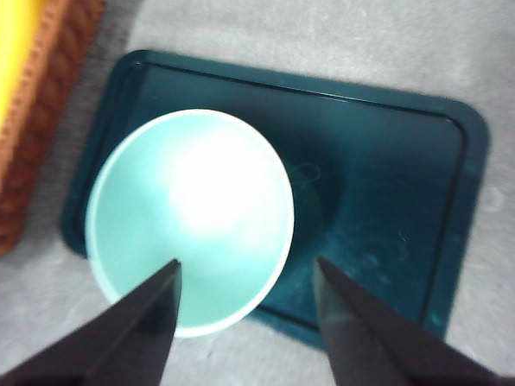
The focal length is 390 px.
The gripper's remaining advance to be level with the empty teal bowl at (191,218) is 136 mm.
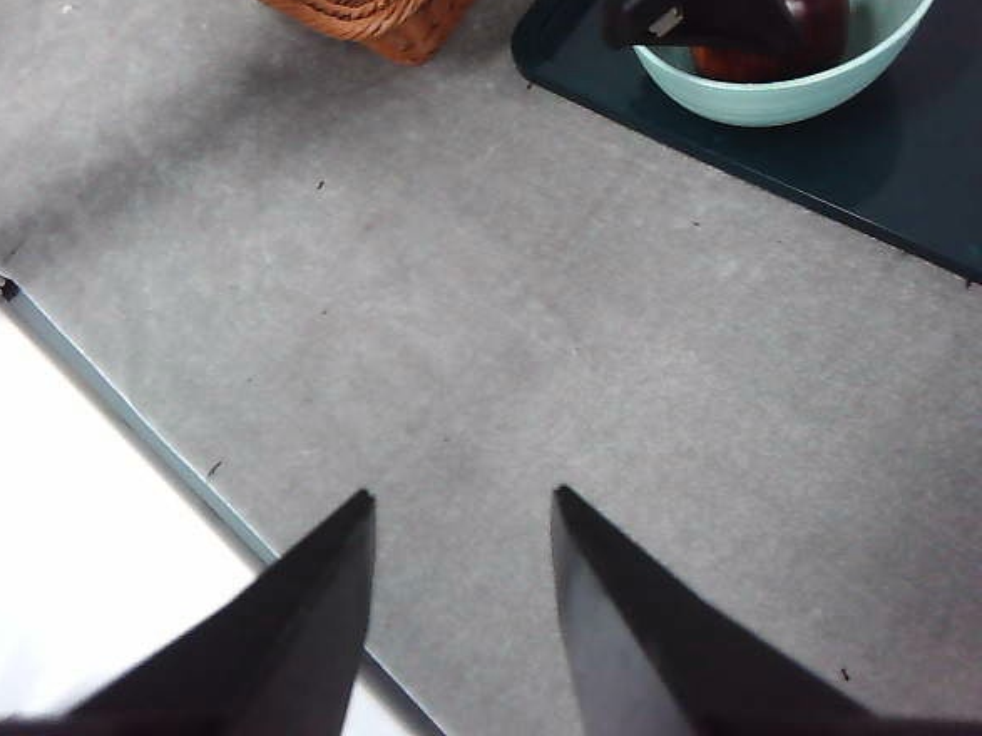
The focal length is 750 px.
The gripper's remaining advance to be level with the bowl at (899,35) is 178 mm.
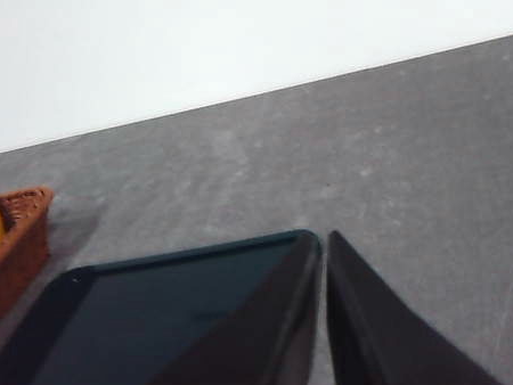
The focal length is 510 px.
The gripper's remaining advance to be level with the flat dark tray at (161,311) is 231 mm.
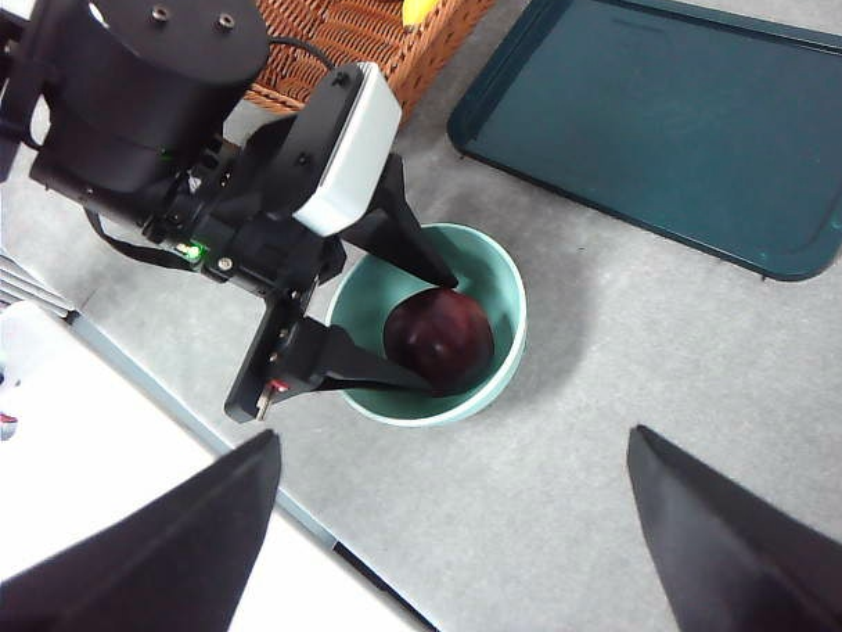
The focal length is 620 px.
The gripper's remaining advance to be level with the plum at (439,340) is 197 mm.
